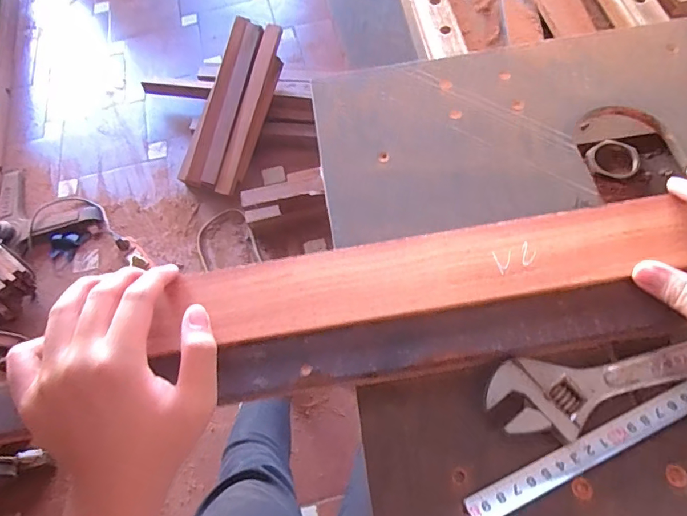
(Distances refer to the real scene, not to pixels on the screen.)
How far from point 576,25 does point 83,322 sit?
0.55 metres

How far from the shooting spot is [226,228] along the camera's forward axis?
142.3cm

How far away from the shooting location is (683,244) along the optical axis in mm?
295

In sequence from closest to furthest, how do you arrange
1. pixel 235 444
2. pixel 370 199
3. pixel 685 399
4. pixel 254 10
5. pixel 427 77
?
pixel 685 399 < pixel 370 199 < pixel 427 77 < pixel 235 444 < pixel 254 10

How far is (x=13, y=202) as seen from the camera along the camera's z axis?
4.929ft

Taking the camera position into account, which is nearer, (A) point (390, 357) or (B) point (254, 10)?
(A) point (390, 357)

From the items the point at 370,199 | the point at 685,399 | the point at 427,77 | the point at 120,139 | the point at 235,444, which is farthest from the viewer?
the point at 120,139

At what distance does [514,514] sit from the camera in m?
0.26

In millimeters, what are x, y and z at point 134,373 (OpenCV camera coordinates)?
(-113, 62, 248)

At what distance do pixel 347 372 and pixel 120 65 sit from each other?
2.05 m

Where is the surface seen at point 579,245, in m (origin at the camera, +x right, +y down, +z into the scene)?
(0.154, -0.008, 0.300)

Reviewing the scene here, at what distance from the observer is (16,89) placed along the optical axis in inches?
71.49

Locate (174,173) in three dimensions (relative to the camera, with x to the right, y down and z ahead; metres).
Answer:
(-0.572, -0.285, 1.555)

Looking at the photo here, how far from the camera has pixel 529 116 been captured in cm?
39.5

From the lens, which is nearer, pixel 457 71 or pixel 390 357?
pixel 390 357

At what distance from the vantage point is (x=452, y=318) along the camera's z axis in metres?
0.29

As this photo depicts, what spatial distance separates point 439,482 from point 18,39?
2557 mm

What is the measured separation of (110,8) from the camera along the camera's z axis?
2.08 meters

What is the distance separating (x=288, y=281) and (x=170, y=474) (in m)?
0.13

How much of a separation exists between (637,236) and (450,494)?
0.20 meters

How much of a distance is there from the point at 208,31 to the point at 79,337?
195.5cm

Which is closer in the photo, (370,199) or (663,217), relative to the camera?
(663,217)

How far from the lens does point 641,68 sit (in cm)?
40.8
